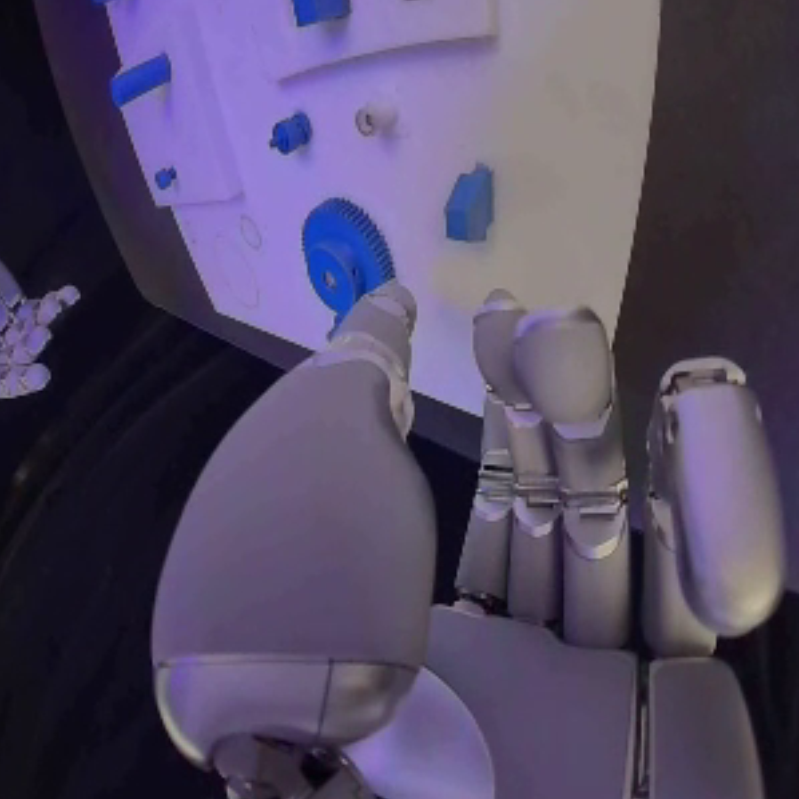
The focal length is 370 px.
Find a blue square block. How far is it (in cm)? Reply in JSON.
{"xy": [471, 212], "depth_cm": 11.8}
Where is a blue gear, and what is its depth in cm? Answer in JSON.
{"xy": [346, 255], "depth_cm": 17.4}
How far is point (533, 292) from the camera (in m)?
0.153
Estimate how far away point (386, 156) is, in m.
0.146
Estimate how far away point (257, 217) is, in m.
0.215
